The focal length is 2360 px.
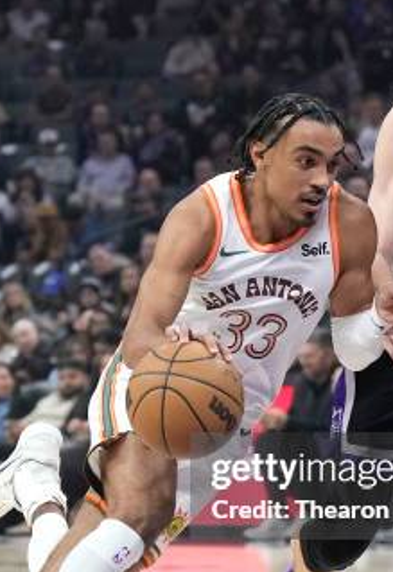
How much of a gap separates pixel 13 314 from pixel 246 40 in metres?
5.36

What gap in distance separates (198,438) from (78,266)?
16020mm

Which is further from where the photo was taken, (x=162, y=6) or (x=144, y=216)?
(x=162, y=6)

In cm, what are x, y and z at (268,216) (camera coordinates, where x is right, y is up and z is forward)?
(20, 20, 661)

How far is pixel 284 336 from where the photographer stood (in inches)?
266

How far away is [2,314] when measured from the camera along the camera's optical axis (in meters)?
20.7

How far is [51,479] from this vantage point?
282 inches

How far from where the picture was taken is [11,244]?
912 inches

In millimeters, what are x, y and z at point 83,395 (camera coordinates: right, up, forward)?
(-848, -822, 17744)

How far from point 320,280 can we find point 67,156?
17759mm

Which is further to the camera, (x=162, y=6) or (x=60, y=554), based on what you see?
(x=162, y=6)

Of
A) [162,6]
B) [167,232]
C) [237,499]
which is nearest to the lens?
[167,232]

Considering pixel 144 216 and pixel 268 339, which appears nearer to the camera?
pixel 268 339

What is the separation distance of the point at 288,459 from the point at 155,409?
1060 cm

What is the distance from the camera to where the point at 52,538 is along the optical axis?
6.79 meters

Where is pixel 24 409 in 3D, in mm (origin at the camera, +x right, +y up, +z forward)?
(-1331, -957, 18273)

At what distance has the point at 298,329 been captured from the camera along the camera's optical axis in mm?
6748

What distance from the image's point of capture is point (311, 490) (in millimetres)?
9758

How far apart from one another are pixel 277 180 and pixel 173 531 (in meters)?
1.01

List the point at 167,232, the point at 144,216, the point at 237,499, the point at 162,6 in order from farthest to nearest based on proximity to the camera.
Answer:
the point at 162,6 > the point at 144,216 > the point at 237,499 > the point at 167,232

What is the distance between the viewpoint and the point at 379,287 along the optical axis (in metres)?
6.75

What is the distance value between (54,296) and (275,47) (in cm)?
463

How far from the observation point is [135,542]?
6174 mm
